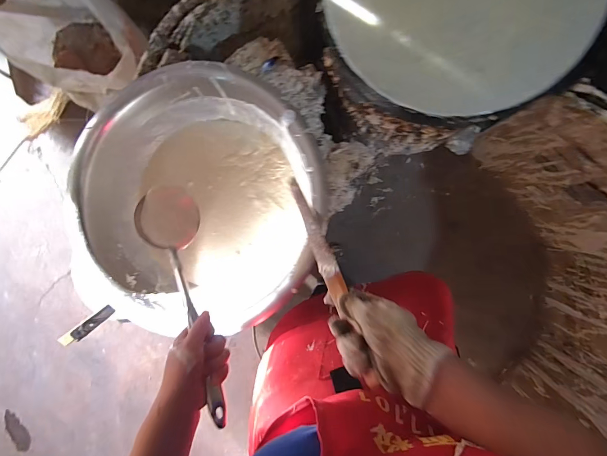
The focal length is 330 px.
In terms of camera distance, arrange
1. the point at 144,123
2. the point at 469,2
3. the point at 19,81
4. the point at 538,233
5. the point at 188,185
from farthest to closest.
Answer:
the point at 19,81
the point at 538,233
the point at 188,185
the point at 144,123
the point at 469,2

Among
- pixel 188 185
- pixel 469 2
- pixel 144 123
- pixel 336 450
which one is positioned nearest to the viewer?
pixel 336 450

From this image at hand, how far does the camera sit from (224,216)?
0.772 meters

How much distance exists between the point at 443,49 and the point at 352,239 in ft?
2.880

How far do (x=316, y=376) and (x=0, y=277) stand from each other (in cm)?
185.4

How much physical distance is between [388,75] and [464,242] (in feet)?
3.391

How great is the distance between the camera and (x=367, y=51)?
0.484m

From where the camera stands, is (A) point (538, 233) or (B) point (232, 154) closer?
(B) point (232, 154)

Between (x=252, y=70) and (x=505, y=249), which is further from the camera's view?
(x=505, y=249)

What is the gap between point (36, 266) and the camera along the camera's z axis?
1552 mm

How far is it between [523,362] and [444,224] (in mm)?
605

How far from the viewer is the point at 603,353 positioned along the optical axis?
1004mm

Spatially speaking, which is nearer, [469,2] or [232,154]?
[469,2]

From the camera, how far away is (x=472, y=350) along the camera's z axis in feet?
4.419

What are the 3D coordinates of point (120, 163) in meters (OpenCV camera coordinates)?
(-0.397, -0.139, 0.716)

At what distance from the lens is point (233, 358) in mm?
1423

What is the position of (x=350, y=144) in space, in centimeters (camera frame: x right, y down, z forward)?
(10.3, -18.2, 72.5)

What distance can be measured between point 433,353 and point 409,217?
1107 millimetres

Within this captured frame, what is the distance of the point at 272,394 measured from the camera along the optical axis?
0.462m

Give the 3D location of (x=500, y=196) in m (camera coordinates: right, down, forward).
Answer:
(0.751, -0.121, 1.263)

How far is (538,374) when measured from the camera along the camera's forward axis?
120.0 centimetres

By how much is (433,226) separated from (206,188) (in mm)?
966

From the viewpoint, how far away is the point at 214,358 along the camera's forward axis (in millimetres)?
412
